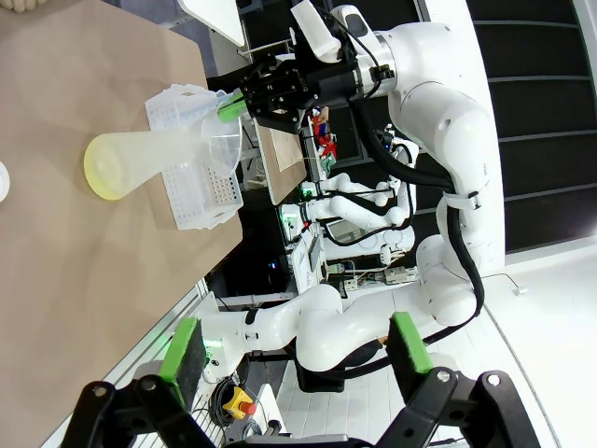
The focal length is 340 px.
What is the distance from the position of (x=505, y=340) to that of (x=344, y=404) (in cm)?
179.0

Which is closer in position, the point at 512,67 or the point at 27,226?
the point at 27,226

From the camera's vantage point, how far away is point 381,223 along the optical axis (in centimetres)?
188.4

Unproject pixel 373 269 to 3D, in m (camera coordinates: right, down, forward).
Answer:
(1.091, 0.569, 4.761)

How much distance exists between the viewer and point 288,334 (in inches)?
32.37

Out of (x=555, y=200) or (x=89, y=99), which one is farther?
(x=555, y=200)

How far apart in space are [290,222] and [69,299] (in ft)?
5.296

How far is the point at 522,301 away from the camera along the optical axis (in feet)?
11.256

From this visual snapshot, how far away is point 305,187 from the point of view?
2.634 m

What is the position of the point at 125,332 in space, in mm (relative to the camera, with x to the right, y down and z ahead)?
(-260, 156, 449)

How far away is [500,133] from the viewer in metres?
3.925

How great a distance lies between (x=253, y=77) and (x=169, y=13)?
273.6 centimetres

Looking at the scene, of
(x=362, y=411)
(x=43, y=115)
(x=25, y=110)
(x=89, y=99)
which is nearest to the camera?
(x=25, y=110)

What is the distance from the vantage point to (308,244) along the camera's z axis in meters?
2.273

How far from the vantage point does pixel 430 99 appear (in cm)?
37.7

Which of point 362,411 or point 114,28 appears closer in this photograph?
point 114,28

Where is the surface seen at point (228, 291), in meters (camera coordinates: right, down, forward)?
(-0.571, 0.508, 2.701)

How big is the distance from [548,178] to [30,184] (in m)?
5.412

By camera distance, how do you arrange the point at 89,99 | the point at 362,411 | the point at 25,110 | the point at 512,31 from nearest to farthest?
the point at 25,110
the point at 89,99
the point at 362,411
the point at 512,31

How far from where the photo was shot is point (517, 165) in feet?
13.099

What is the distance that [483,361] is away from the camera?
2.815 meters

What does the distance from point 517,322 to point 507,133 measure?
2527 millimetres

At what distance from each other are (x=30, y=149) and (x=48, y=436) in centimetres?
34.8
